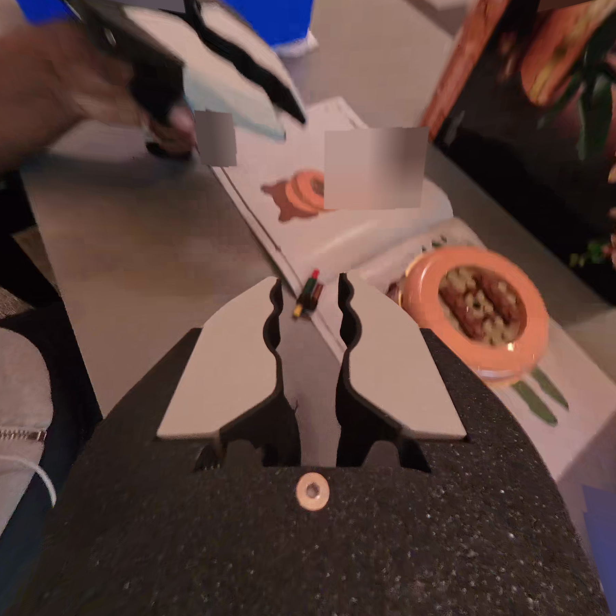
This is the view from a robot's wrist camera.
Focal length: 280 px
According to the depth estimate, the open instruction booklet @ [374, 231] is 24.2 centimeters from the camera.
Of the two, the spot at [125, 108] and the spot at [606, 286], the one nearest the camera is the spot at [125, 108].
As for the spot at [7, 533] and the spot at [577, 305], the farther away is the spot at [577, 305].
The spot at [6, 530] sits 19.0 centimeters from the camera.
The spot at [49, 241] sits 21.4 centimeters from the camera.
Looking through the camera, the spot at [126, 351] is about 18.9 centimeters away.
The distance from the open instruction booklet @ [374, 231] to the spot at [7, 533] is 33.9 centimeters.
